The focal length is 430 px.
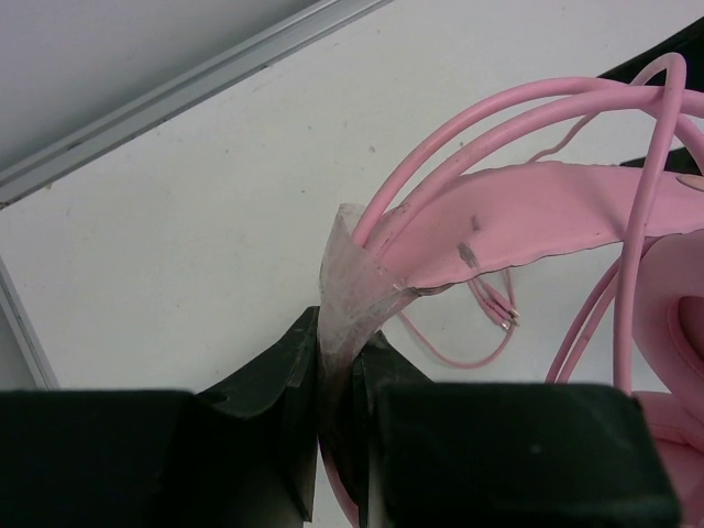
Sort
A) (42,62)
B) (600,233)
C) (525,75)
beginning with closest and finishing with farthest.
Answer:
(600,233) < (42,62) < (525,75)

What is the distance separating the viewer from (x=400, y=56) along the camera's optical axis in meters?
0.534

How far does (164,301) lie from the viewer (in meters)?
0.513

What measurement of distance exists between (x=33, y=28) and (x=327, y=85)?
305 millimetres

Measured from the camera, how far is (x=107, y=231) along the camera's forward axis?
524mm

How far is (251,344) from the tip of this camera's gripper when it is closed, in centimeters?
37.9

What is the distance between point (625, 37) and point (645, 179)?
1.863 ft

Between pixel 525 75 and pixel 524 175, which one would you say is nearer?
pixel 524 175

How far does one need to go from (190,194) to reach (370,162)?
0.221 m

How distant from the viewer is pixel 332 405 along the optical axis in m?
0.107

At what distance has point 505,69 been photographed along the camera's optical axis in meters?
0.526

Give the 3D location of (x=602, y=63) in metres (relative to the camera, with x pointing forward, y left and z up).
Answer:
(0.520, -0.311, 0.246)

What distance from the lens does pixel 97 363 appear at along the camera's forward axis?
1.668 feet

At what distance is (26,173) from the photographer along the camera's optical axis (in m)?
0.551

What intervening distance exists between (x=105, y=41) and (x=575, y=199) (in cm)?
55.0

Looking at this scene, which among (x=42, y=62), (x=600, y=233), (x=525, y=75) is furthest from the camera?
(x=525, y=75)

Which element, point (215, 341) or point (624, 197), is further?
point (215, 341)

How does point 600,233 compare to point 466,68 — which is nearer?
point 600,233

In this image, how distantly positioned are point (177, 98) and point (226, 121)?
7.6 cm

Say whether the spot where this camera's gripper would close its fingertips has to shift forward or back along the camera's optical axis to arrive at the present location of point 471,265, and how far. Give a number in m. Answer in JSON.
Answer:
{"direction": "back", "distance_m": 0.053}

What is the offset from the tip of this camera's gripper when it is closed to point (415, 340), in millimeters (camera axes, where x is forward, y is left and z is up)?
(348, -82, -71)

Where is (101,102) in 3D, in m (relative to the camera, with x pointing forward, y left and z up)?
(0.551, 0.316, 0.207)

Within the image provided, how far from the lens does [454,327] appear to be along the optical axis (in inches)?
19.55

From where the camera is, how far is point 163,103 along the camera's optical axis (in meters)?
0.550

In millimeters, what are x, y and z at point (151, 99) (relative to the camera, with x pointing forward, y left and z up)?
(556, 255, 213)

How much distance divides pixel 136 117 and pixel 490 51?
45.2 cm

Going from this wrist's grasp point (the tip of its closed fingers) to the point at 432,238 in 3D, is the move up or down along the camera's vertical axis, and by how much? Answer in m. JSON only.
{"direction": "up", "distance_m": 0.023}
